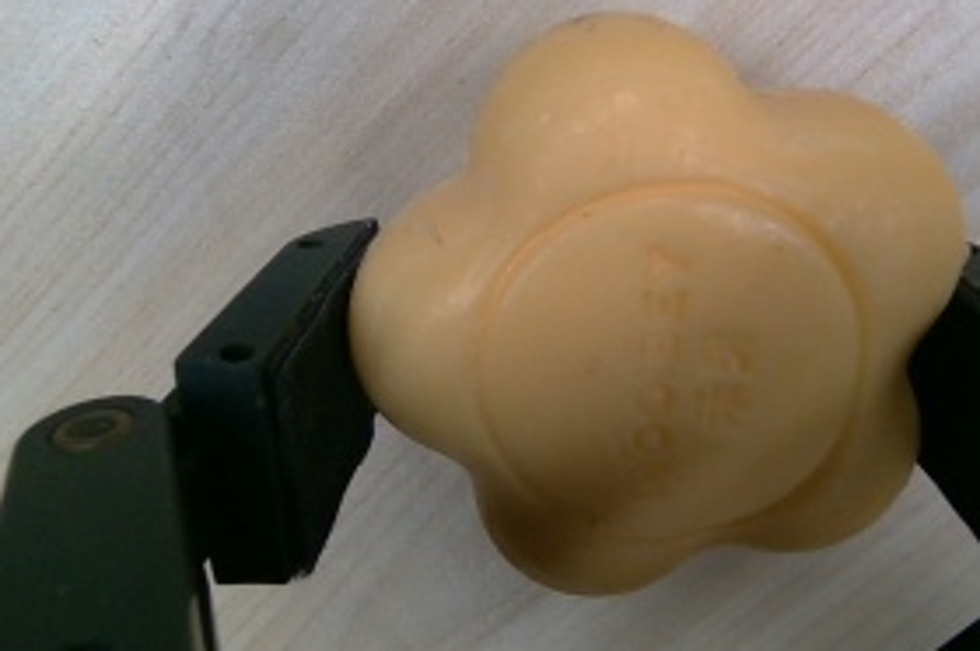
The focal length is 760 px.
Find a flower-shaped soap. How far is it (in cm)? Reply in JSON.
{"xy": [645, 302], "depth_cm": 7.2}
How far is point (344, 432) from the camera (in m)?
0.085
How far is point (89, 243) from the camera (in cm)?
11.4
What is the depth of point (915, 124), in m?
0.109
